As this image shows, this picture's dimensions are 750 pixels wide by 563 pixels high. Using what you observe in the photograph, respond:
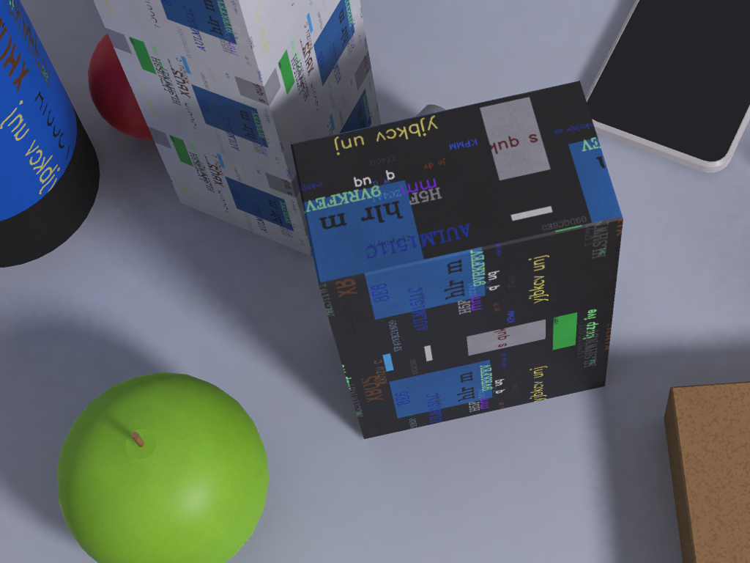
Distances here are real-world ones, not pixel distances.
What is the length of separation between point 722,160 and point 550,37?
10.7 centimetres

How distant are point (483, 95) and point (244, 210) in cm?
13.0

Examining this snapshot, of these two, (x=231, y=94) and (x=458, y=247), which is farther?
(x=231, y=94)

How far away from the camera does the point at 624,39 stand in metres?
0.705

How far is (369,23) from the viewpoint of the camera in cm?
73.3

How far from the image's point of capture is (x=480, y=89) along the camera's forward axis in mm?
710

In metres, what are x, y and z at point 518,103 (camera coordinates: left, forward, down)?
(-0.051, 0.527, -0.063)

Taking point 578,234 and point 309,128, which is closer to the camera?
point 578,234

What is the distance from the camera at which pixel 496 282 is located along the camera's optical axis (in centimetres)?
52.7

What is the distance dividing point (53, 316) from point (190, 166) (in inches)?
3.81

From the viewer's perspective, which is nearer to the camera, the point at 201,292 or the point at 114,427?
the point at 114,427

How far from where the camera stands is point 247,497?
0.575m

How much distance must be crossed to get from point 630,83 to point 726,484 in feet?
0.681

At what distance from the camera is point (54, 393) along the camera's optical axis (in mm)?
660

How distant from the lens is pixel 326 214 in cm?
51.5

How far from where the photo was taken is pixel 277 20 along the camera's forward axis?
54.4 cm

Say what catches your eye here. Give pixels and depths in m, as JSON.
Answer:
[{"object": "box", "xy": [465, 256], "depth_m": 0.505}]

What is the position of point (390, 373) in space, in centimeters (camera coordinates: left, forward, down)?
(-0.6, 58.0, 3.6)
